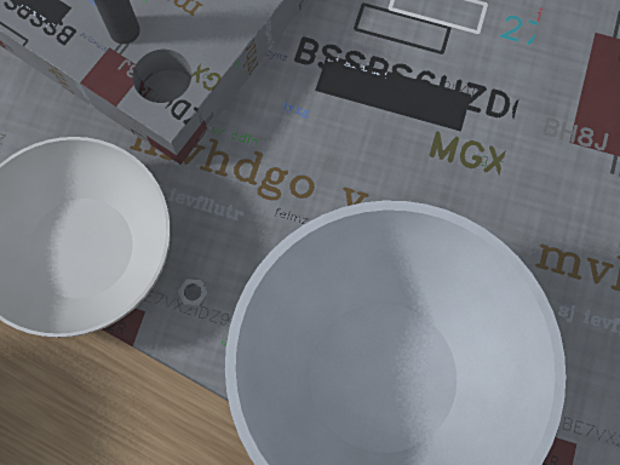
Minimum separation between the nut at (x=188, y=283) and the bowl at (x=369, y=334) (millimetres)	46
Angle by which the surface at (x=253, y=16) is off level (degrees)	0
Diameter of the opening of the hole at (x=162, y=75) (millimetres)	30
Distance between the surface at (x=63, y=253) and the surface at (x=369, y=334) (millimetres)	158
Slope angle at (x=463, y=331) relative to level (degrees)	52
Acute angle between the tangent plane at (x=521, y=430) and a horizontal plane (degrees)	67
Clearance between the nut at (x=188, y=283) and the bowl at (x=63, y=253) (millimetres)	16
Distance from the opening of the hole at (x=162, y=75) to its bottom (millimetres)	22
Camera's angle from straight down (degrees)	16
